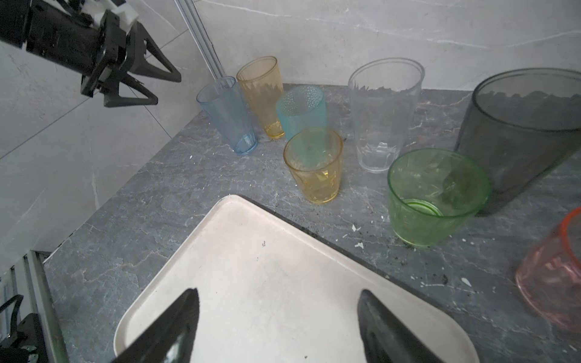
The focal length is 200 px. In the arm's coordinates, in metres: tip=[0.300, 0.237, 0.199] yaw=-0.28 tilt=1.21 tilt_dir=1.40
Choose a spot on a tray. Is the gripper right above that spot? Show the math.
Tray: pixel (279, 286)
Spot straight below the gripper: (322, 342)
Offset right in the picture ≈ -0.049 m
Offset up in the picture ≈ 0.060 m
Picture right, in the arm's axes = (cos(yaw), sin(yaw)) = (cos(-0.28), sin(-0.28)) = (0.961, -0.276)
Picture up, in the arm's axes = (-sin(yaw), cos(yaw)) = (0.276, 0.961)
Move = offset right × picture right + offset up × picture up = -0.049 × (0.961, -0.276) + 0.060 × (0.276, 0.961) = (-0.031, 0.071) m
Target = tip + move = (0.300, 0.237) + (-0.031, 0.071) = (0.269, 0.308) m
Length of the move = √((-0.031)² + 0.071²) = 0.077 m
Lined up (within 0.02 m)? 0.077 ≥ 0.02, so no
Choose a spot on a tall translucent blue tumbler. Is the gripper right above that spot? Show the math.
Tall translucent blue tumbler: pixel (218, 99)
Spot straight below the gripper: (322, 342)
Offset right in the picture ≈ -0.118 m
Offset up in the picture ≈ 0.324 m
Picture right, in the arm's axes = (cos(yaw), sin(yaw)) = (cos(-0.28), sin(-0.28)) = (0.961, -0.276)
Picture up, in the arm's axes = (-sin(yaw), cos(yaw)) = (0.276, 0.961)
Move = offset right × picture right + offset up × picture up = -0.118 × (0.961, -0.276) + 0.324 × (0.276, 0.961) = (-0.024, 0.344) m
Target = tip + move = (0.300, 0.237) + (-0.024, 0.344) = (0.276, 0.581) m
Length of the move = √((-0.024)² + 0.344²) = 0.345 m
Lined up (within 0.02 m)? 0.345 ≥ 0.02, so no
